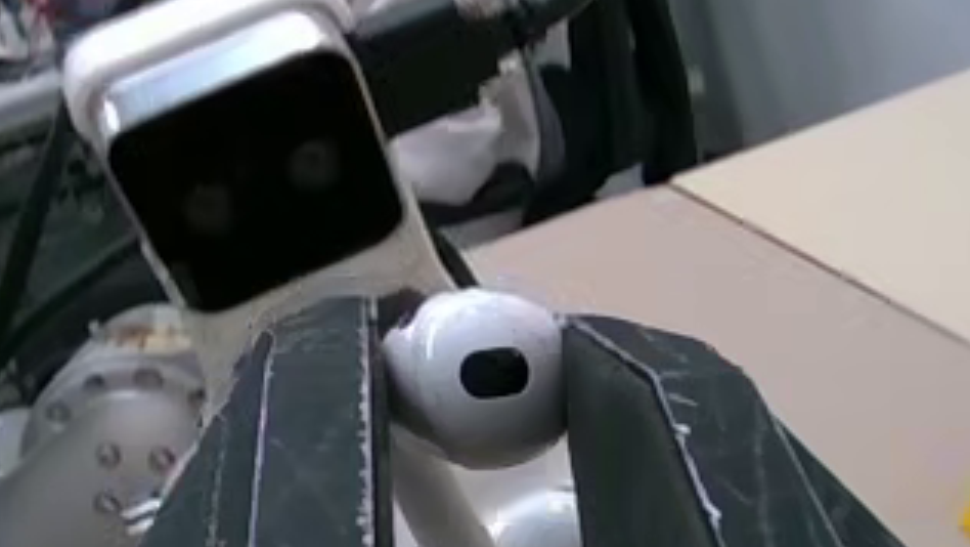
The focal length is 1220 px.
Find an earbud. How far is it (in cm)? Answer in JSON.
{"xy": [477, 358], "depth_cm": 9.9}
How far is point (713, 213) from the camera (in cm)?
72.1
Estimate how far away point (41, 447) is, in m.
0.268
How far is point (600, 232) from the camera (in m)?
0.744
